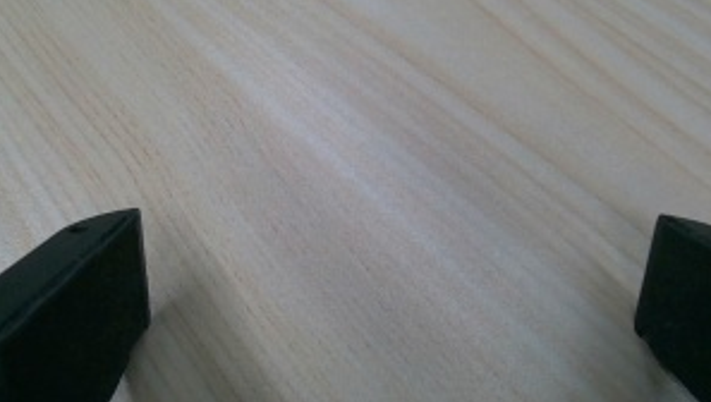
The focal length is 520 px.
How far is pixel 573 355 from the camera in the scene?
0.097 metres

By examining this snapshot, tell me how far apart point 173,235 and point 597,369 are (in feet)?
0.278

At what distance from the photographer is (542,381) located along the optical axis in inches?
3.72

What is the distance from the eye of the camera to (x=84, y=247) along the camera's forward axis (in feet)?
0.227

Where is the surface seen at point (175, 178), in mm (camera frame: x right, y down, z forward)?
(-39, -5, 111)

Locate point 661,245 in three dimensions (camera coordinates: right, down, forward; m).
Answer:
(0.045, 0.007, 0.078)

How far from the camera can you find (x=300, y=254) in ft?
0.341

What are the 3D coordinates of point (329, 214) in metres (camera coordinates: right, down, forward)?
(-0.006, 0.003, 0.108)

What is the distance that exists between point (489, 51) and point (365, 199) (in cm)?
5.1

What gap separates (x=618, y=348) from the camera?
98 mm

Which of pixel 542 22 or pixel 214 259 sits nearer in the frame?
pixel 214 259

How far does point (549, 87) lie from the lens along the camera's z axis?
0.407 feet

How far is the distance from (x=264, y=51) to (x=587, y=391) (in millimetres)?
101

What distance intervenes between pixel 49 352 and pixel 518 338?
76mm

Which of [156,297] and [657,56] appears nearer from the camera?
[156,297]

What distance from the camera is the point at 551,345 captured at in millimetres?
97

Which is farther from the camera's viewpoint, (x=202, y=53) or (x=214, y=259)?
(x=202, y=53)

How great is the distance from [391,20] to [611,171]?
6.4 centimetres

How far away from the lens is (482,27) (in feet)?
0.433

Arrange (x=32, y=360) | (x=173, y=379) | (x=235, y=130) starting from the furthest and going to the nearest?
(x=235, y=130) > (x=173, y=379) > (x=32, y=360)

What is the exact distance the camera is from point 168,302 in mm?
99

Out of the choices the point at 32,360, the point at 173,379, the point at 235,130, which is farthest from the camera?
the point at 235,130
